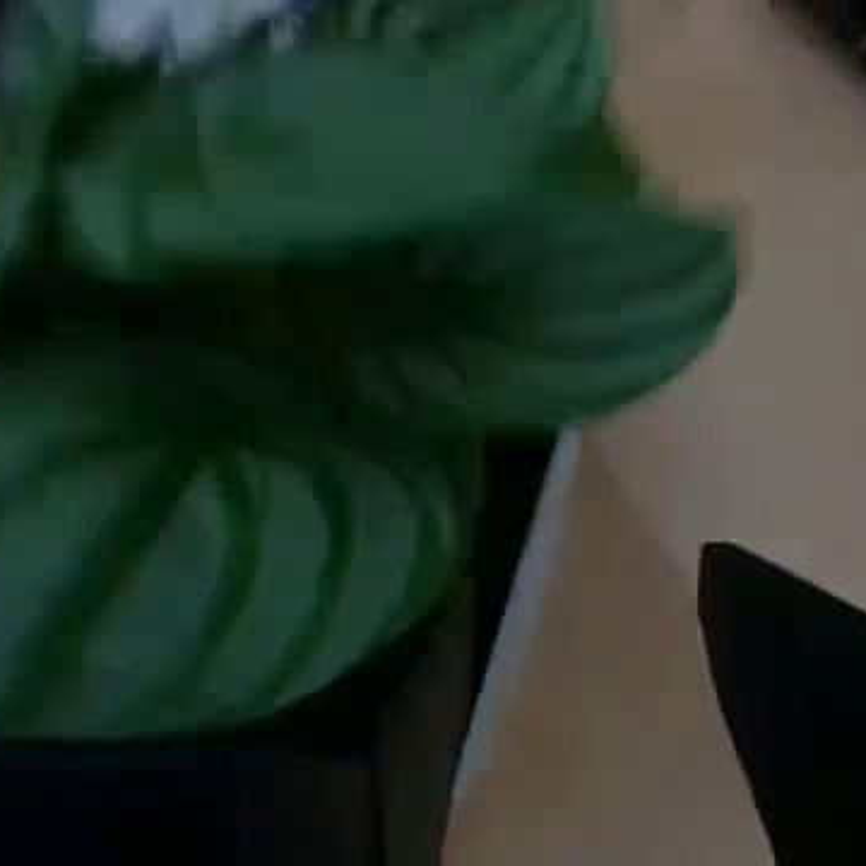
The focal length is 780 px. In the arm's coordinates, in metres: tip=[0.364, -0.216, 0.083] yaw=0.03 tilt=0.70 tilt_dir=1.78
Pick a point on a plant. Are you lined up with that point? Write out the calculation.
Plant: pixel (58, 580)
Going straight down, the gripper lands at: (601, 619)
Offset right in the picture ≈ -0.048 m
Offset up in the picture ≈ -0.006 m (as if seen from straight overhead; perspective puts the point's pixel above the landing spot)
Picture right, in the arm's axes = (cos(yaw), sin(yaw)) = (cos(0.03), sin(0.03)) = (1.000, 0.030)
Picture up, in the arm's axes = (-sin(yaw), cos(yaw)) = (-0.030, 1.000)
Move = offset right × picture right + offset up × picture up = -0.048 × (1.000, 0.030) + (-0.006) × (-0.030, 1.000) = (-0.048, -0.007) m
Goal = tip + move = (0.364, -0.216) + (-0.048, -0.007) = (0.316, -0.223) m
Distance to move = √((-0.048)² + (-0.007)²) = 0.049 m
Lined up (within 0.02 m)? 0.049 ≥ 0.02, so no
